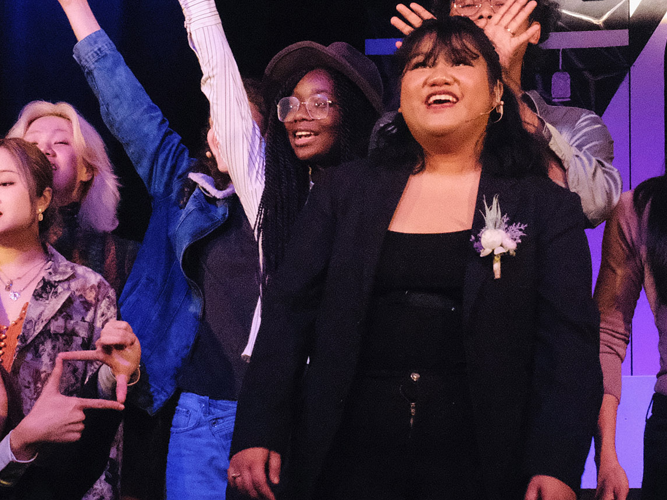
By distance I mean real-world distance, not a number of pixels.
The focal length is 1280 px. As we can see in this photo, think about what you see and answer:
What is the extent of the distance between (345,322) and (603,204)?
2.58 ft

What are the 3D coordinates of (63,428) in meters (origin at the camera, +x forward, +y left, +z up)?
(2.51, 0.52, -0.34)

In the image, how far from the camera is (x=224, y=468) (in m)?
3.08

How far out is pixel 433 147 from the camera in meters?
2.39

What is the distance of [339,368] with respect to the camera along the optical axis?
219cm

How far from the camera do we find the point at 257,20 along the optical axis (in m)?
4.17

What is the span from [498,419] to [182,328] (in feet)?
4.44

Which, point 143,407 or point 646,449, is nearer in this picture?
point 646,449

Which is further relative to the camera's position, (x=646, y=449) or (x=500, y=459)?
(x=646, y=449)

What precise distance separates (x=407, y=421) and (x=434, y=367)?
0.10m

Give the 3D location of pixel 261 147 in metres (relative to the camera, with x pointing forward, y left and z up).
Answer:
(3.12, 0.17, 0.25)

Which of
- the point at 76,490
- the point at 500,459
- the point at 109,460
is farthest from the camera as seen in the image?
the point at 109,460

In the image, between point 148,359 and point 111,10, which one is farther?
point 111,10

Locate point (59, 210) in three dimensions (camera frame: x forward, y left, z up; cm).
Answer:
(363, 76, 11)

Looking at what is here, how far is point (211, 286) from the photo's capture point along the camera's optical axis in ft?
10.7

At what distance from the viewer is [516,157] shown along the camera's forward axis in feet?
7.84

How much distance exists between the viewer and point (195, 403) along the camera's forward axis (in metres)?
3.14

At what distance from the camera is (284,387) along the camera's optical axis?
2240 millimetres

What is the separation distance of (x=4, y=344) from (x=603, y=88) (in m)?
2.60

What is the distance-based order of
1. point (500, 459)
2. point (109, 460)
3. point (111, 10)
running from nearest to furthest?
point (500, 459)
point (109, 460)
point (111, 10)

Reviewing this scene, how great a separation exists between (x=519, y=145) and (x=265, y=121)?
0.88 m

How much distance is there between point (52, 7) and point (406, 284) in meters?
2.41

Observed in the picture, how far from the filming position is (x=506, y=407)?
2.13 metres
